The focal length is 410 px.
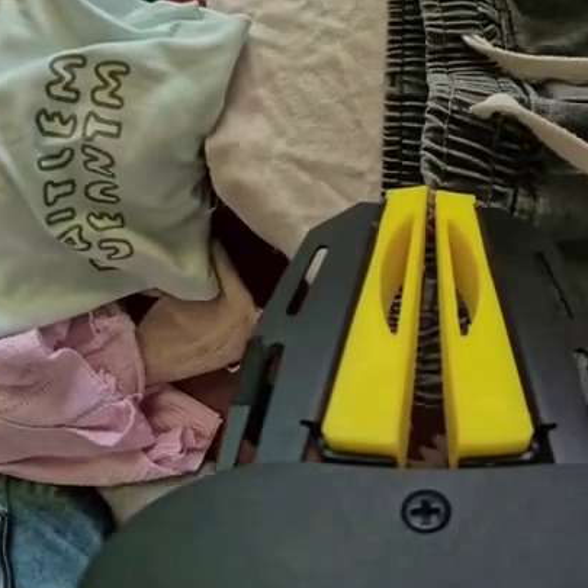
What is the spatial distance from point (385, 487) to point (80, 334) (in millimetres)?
397

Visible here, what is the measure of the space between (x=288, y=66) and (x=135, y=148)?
13.1 cm

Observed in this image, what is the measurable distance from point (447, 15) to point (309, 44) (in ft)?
0.357

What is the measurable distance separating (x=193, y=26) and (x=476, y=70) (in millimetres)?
218

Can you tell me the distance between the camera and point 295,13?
27.2cm

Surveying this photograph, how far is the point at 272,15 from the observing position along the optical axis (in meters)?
0.276

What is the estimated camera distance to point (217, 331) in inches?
15.95

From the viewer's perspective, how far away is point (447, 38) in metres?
0.224

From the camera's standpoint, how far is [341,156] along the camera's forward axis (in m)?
0.289

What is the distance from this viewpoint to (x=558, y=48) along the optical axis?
215mm

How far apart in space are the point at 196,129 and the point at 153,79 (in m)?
0.049

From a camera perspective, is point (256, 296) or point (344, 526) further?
point (256, 296)

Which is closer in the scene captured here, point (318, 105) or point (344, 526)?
point (344, 526)

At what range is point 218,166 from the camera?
11.73 inches

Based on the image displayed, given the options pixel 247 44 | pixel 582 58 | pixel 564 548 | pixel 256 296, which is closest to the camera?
pixel 564 548

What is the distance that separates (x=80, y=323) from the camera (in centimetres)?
38.3

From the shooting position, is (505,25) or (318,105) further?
(318,105)

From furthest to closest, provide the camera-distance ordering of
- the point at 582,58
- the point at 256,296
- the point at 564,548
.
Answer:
1. the point at 256,296
2. the point at 582,58
3. the point at 564,548

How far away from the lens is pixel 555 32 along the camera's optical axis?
0.214 m

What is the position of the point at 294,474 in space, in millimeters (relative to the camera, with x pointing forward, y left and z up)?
(63, 1, -28)

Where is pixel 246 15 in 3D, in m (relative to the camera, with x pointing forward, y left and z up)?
(0.261, 0.049, 0.199)

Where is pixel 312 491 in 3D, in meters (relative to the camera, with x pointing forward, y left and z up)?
(0.060, -0.001, -0.030)

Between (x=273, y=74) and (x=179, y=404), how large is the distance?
1.153 ft
